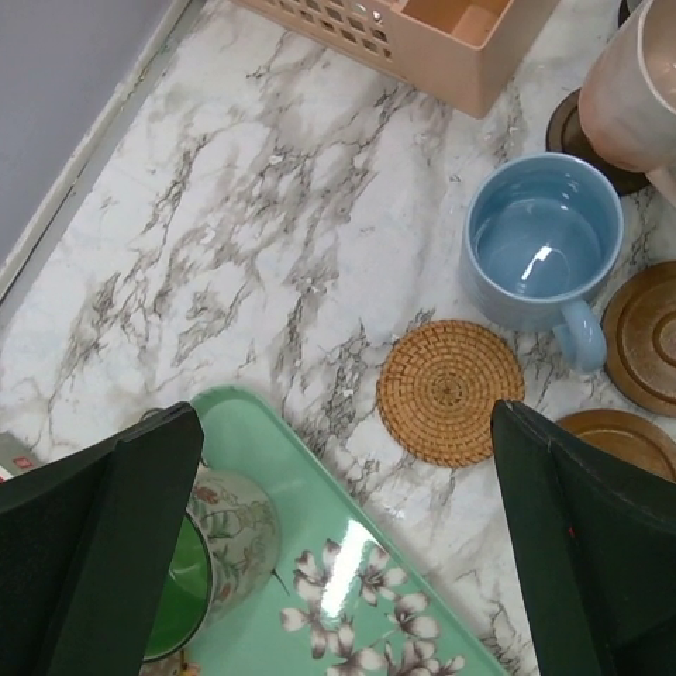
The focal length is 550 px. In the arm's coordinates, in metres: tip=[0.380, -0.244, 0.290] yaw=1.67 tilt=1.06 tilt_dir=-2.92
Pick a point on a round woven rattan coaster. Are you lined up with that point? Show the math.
Round woven rattan coaster: at (451, 390)
Going straight down, the gripper lands at: (435, 429)
Gap right in the picture: about 0.013 m
Gap up in the picture: about 0.028 m
Picture right, in the arm's axes = (cos(yaw), sin(yaw)) = (cos(1.67), sin(1.67)) = (-0.099, 0.995)
Picture up, in the arm's axes = (-sin(yaw), cos(yaw)) = (-0.995, -0.099)
Move = gap right * picture right + gap up * picture up = 0.013 * (-0.099, 0.995) + 0.028 * (-0.995, -0.099) = (-0.029, 0.010) m
New position = tip + move = (0.380, -0.244) + (-0.029, 0.010) = (0.351, -0.234) m
Distance to move = sqrt((-0.029)^2 + 0.010^2) = 0.031 m
Lined up (within 0.02 m)? 0.031 >= 0.02, so no
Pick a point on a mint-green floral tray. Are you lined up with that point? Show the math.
Mint-green floral tray: at (309, 493)
Going straight down, the gripper lands at: (435, 429)
Gap right in the picture: about -0.097 m
Gap up in the picture: about -0.048 m
Picture right, in the arm's axes = (cos(yaw), sin(yaw)) = (cos(1.67), sin(1.67)) = (-0.099, 0.995)
Picture up, in the arm's axes = (-sin(yaw), cos(yaw)) = (-0.995, -0.099)
Move = gap right * picture right + gap up * picture up = -0.097 * (-0.099, 0.995) + (-0.048) * (-0.995, -0.099) = (0.057, -0.092) m
New position = tip + move = (0.380, -0.244) + (0.057, -0.092) = (0.437, -0.336) m
Distance to move = sqrt(0.057^2 + (-0.092)^2) = 0.108 m
Lined up (within 0.02 m)? 0.108 >= 0.02, so no
